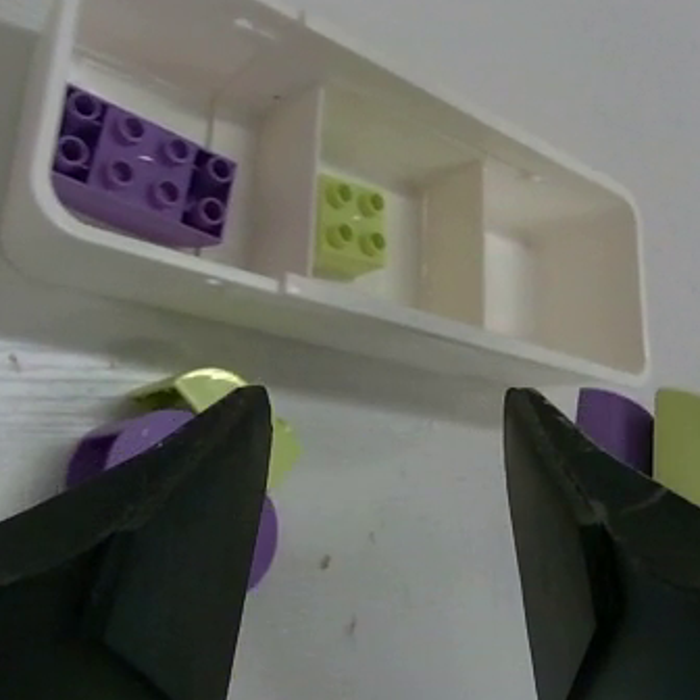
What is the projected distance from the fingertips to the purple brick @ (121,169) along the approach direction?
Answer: 4.5 in.
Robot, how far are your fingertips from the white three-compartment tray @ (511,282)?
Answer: 10.3 in.
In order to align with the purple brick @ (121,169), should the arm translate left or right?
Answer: Left.
